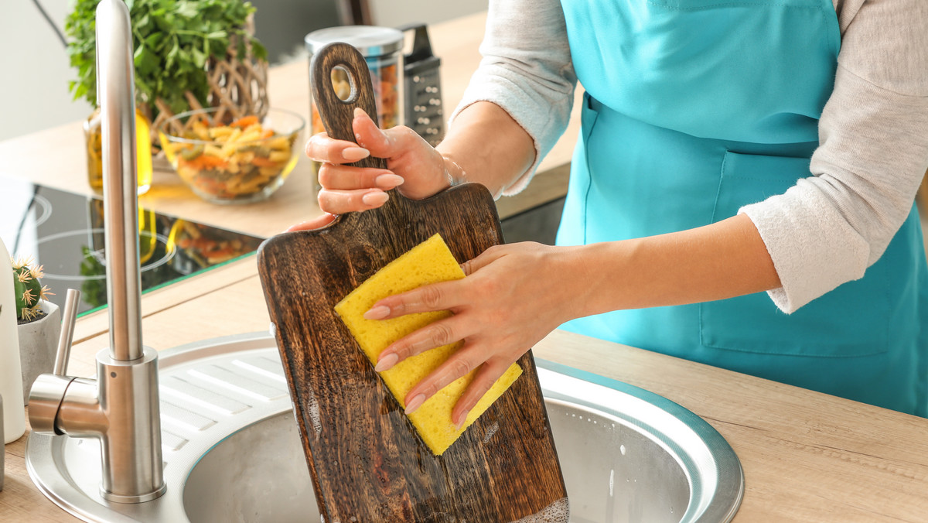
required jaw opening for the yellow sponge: 0.1 metres
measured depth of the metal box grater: 1.8 metres
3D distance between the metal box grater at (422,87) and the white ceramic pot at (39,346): 0.8 metres
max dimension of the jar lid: 0.1 metres
